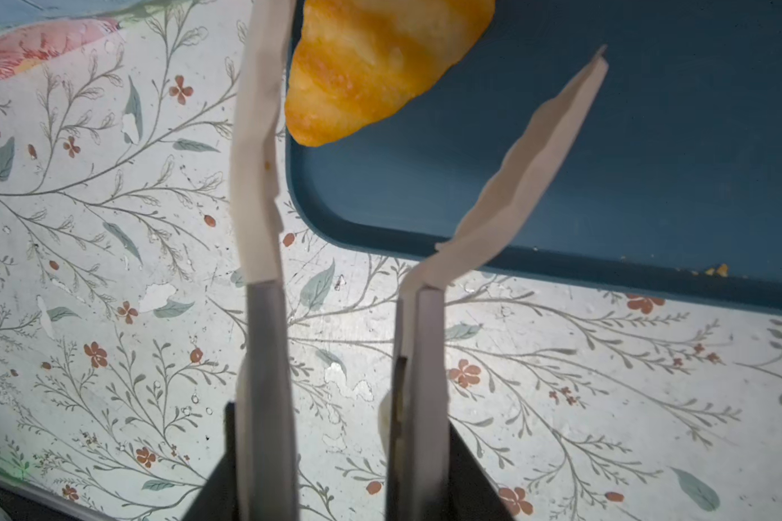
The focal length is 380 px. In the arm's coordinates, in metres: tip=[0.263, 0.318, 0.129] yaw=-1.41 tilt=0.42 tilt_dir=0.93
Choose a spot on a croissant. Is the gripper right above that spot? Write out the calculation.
Croissant: pixel (397, 10)
Where the gripper would land: (407, 290)
Error right in the image ≈ 0.001 m
Error up in the image ≈ 0.111 m
Image right, in the arm's axes = (cos(yaw), sin(yaw)) = (cos(-1.41), sin(-1.41)) = (0.160, -0.987)
Image up, in the arm's axes = (-sin(yaw), cos(yaw)) = (0.987, 0.160)
Move = error right × image right + error up × image up = 0.001 × (0.160, -0.987) + 0.111 × (0.987, 0.160) = (0.110, 0.017) m
Target = tip + move = (0.263, 0.318) + (0.110, 0.017) = (0.373, 0.335) m
Length of the move = √(0.110² + 0.017²) = 0.111 m
Lined up (within 0.02 m)? 0.111 ≥ 0.02, so no
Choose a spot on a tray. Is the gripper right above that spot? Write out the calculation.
Tray: pixel (690, 157)
Where the gripper would land: (407, 290)
Error right in the image ≈ 0.112 m
Error up in the image ≈ 0.064 m
Image right, in the arm's axes = (cos(yaw), sin(yaw)) = (cos(-1.41), sin(-1.41)) = (0.160, -0.987)
Image up, in the arm's axes = (-sin(yaw), cos(yaw)) = (0.987, 0.160)
Move = error right × image right + error up × image up = 0.112 × (0.160, -0.987) + 0.064 × (0.987, 0.160) = (0.081, -0.100) m
Target = tip + move = (0.263, 0.318) + (0.081, -0.100) = (0.344, 0.218) m
Length of the move = √(0.081² + (-0.100)²) = 0.129 m
Lined up (within 0.02 m)? 0.129 ≥ 0.02, so no
